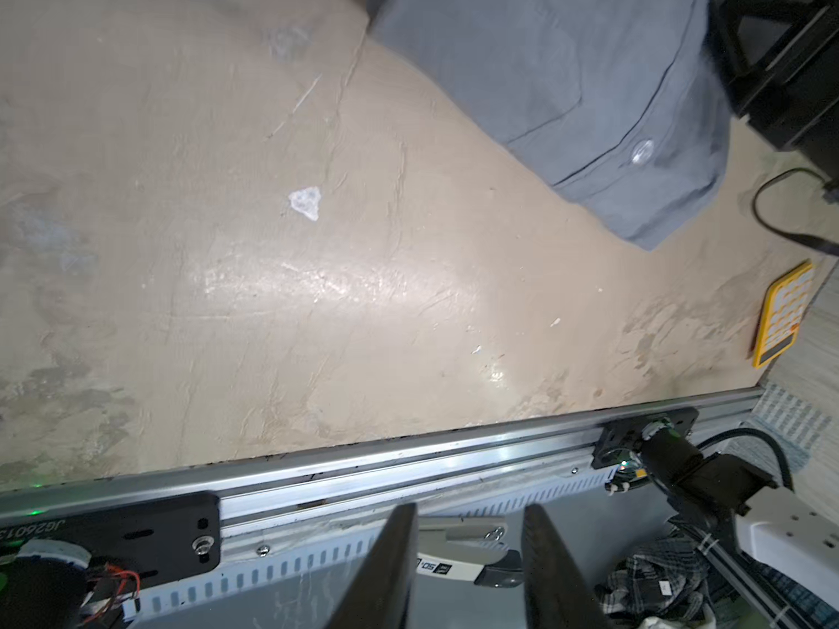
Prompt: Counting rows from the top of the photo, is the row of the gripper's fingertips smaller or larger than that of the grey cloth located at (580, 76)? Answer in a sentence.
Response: The row number is larger for the gripper's fingertips.

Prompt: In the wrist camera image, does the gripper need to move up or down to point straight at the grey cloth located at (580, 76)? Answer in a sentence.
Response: To be aimed dead at the grey cloth located at (580, 76), I should move in my camera view up.

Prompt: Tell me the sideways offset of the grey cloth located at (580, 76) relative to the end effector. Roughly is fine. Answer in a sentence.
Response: The left/right displacement of the grey cloth located at (580, 76) relative to the tool tip is 57 mm right.

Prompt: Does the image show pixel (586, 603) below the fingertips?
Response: Yes.

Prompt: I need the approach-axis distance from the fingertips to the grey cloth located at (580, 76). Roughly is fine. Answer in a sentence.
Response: Depth-wise, along the approach, the grey cloth located at (580, 76) lies in front of the fingers by 147 mm.

